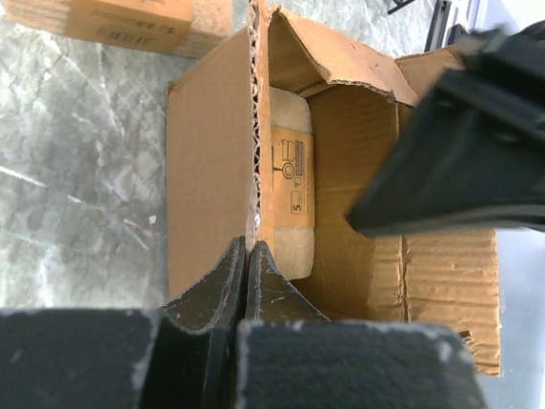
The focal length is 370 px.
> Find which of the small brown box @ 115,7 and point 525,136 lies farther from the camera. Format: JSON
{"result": "small brown box @ 115,7"}
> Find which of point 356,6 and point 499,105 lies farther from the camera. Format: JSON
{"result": "point 356,6"}
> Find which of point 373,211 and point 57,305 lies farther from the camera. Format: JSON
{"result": "point 57,305"}
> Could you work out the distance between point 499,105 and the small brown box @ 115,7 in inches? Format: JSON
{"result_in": 8.6}
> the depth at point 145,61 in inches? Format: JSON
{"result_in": 11.4}
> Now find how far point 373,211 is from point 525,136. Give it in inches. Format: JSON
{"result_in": 2.7}
